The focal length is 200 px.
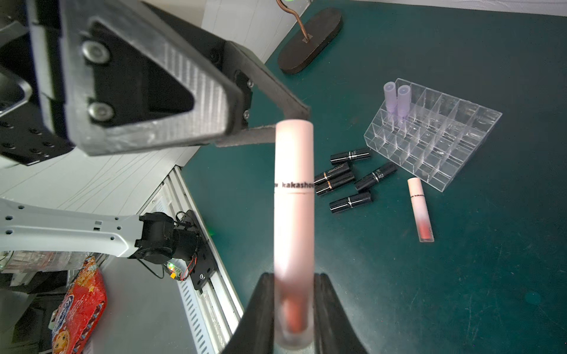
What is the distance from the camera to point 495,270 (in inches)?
10.07

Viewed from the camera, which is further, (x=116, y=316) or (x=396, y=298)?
(x=116, y=316)

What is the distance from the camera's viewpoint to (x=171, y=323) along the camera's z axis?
46.2 cm

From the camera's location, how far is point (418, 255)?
298 millimetres

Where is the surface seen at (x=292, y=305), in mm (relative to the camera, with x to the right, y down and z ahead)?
(1, 53, 84)

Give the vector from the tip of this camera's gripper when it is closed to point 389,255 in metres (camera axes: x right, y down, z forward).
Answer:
(0.158, 0.073, 0.219)

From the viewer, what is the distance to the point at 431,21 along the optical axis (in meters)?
0.437

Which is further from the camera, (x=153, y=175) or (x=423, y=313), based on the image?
(x=153, y=175)

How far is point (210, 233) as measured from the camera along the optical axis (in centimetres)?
51.0

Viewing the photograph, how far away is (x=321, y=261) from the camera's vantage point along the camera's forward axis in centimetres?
36.0

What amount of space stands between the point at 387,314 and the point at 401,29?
54.8cm

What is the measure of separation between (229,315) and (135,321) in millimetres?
313

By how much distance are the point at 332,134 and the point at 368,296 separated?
296 mm

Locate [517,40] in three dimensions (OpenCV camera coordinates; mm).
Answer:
(393, -212, 342)

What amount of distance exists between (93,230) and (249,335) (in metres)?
0.403

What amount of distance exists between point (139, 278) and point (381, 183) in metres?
0.689

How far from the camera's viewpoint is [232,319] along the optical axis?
39.7 cm

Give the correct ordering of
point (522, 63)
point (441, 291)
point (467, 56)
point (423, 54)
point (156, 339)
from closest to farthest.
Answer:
point (441, 291)
point (522, 63)
point (467, 56)
point (423, 54)
point (156, 339)

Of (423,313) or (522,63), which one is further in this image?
(522,63)

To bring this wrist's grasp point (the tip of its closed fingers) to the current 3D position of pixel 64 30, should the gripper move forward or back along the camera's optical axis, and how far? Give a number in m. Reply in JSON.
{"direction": "back", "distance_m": 0.025}

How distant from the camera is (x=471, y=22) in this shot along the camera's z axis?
0.393m

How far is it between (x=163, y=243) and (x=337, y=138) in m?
0.413

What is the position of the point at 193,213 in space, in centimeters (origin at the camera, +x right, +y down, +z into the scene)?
(-26.8, 10.7, 55.7)

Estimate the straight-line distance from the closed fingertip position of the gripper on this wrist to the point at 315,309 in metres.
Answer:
0.024

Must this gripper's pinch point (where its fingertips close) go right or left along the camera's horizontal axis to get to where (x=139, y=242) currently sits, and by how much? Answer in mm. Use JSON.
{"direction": "left", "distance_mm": 279}

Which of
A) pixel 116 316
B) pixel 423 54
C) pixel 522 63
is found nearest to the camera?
pixel 522 63

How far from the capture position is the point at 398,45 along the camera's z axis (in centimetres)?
45.3
